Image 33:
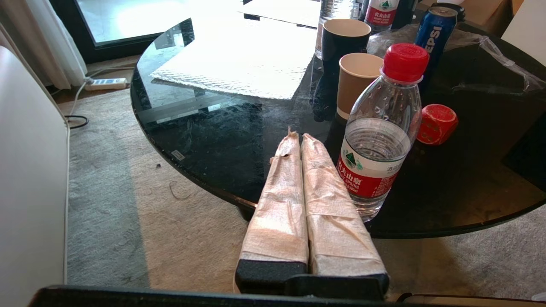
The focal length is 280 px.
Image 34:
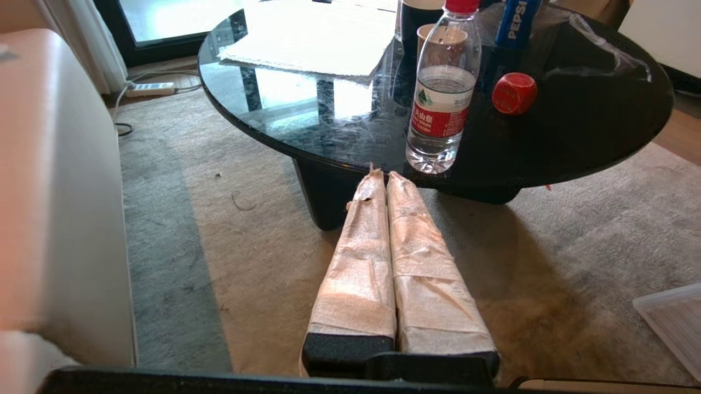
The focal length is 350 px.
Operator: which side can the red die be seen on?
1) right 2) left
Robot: 1)
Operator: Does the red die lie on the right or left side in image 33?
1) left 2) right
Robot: 2)
